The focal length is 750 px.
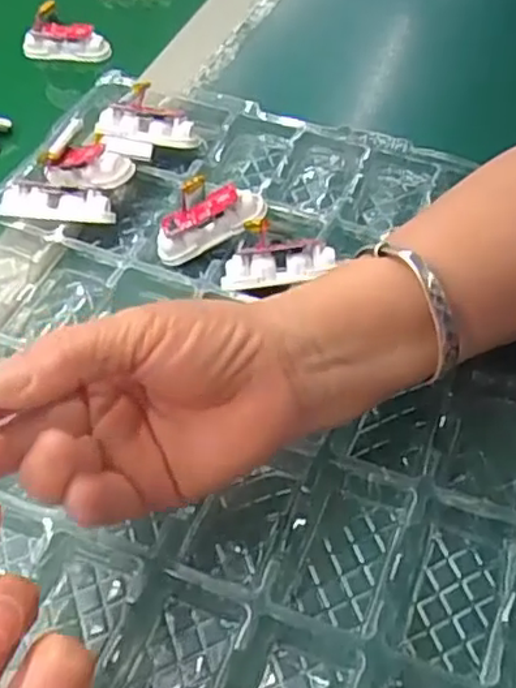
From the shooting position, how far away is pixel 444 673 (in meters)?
0.287

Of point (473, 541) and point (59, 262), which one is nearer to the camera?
point (473, 541)

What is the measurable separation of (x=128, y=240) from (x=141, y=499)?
186mm

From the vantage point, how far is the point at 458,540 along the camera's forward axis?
313 millimetres

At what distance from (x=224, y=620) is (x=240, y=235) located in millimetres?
192

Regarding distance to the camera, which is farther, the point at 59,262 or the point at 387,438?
the point at 59,262

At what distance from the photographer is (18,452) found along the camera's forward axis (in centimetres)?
26.1

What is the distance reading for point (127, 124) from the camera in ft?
1.496

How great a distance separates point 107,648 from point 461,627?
13.3 centimetres

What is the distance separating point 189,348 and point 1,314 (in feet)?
0.522

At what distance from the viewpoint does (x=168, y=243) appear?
0.403m

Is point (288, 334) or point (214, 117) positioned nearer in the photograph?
point (288, 334)

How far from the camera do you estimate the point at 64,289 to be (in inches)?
16.10

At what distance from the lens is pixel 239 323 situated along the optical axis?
284mm

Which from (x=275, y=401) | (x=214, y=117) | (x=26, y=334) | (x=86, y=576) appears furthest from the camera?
(x=214, y=117)

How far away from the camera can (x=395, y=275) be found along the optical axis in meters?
0.304

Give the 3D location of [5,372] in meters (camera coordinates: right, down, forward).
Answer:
(-0.081, 0.008, 0.253)

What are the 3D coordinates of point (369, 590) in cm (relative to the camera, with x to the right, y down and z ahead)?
(4.5, 9.7, 30.8)

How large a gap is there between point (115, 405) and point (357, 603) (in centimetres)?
12.3

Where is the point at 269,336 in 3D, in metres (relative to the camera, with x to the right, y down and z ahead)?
(0.004, -0.003, 0.286)

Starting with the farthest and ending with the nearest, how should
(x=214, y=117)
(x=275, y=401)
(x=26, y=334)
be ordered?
1. (x=214, y=117)
2. (x=26, y=334)
3. (x=275, y=401)

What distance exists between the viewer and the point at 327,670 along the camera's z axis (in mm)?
292

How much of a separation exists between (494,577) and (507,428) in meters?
0.071
